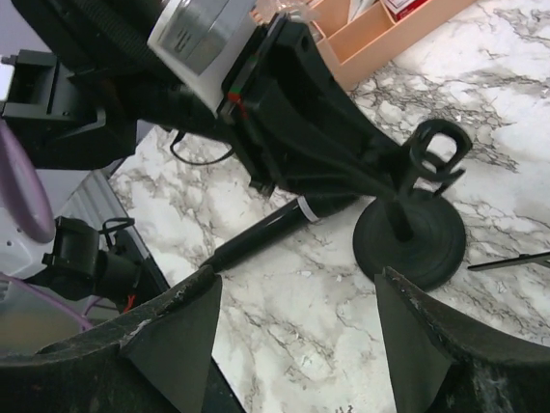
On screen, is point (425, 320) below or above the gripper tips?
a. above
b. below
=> b
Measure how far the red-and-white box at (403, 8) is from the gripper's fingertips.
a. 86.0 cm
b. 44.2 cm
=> b
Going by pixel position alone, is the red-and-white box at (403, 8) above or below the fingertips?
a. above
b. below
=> a
